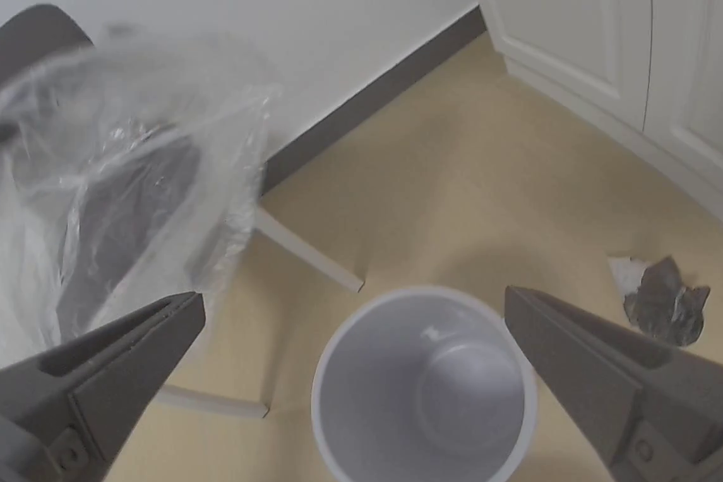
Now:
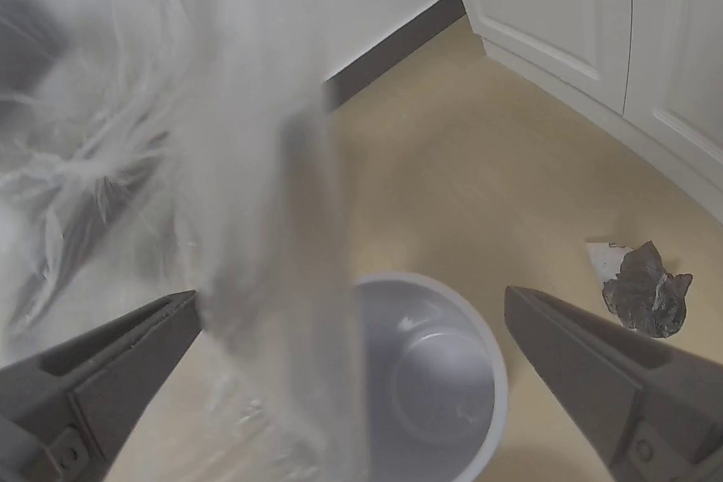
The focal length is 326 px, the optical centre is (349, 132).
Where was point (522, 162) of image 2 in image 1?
[545, 178]
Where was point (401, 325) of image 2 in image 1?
[425, 334]
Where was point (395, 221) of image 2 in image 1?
[421, 237]
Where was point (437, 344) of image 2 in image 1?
[463, 356]
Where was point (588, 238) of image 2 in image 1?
[610, 253]
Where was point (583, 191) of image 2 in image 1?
[604, 206]
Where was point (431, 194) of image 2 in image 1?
[456, 210]
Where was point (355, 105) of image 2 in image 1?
[379, 123]
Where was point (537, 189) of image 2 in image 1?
[560, 205]
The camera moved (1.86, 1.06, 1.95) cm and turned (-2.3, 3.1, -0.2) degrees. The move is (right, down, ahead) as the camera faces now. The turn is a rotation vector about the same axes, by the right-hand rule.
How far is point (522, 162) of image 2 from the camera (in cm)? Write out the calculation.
In image 1: (545, 178)
Lens distortion: too large to triangulate
Depth by eye ≈ 56.6 cm
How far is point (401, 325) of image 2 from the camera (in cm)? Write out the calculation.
In image 1: (425, 334)
Lens distortion: too large to triangulate
Depth by eye ≈ 40.1 cm
